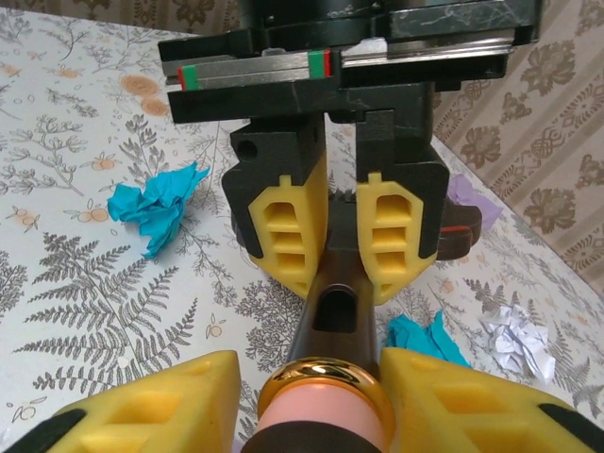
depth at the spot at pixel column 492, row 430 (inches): 2.3
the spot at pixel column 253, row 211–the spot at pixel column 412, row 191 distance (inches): 2.0
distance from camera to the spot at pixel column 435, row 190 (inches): 4.1
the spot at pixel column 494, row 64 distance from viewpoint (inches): 3.5
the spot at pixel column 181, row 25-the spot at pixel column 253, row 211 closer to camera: spot at pixel column 253, row 211
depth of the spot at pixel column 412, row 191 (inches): 4.1
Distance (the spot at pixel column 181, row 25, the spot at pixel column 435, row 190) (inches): 24.4
